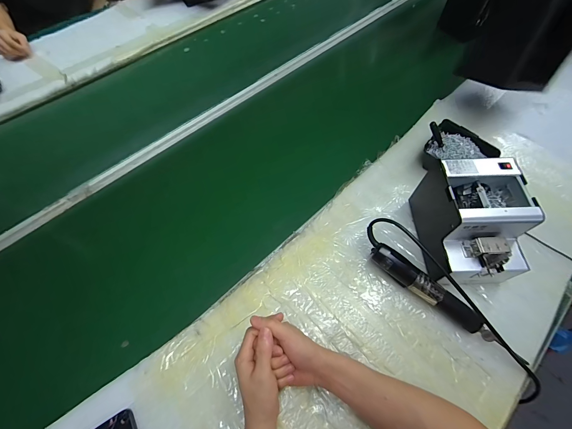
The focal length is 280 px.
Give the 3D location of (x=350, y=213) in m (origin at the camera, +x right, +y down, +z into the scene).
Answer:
(0.136, -0.002, 0.587)

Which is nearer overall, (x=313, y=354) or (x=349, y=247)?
(x=313, y=354)

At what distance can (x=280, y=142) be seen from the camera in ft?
2.499

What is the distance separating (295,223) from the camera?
31.77 inches

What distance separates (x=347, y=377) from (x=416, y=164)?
47.5cm

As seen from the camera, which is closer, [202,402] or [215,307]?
[202,402]

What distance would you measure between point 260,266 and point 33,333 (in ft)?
1.505

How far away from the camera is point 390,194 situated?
0.609 meters

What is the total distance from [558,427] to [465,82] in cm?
129.8

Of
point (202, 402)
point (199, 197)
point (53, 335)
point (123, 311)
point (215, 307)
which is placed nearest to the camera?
point (202, 402)

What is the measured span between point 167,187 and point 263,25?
768 mm

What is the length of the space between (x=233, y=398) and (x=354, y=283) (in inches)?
10.70

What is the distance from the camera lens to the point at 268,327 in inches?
15.19

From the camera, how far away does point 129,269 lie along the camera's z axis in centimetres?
69.2

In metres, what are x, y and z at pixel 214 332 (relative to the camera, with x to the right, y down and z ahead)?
(-0.122, 0.201, 0.471)

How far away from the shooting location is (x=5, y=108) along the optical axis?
815 millimetres

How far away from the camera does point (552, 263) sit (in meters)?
0.522

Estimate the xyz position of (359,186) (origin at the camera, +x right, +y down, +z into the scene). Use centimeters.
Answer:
(16.3, -6.1, 61.2)

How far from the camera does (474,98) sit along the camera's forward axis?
2.467 ft

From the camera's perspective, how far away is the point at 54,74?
35.33 inches

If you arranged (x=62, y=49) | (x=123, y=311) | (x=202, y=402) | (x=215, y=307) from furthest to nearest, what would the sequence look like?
(x=62, y=49) > (x=123, y=311) > (x=215, y=307) > (x=202, y=402)

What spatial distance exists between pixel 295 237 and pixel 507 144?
1.946 ft

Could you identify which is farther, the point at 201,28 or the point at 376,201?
the point at 201,28
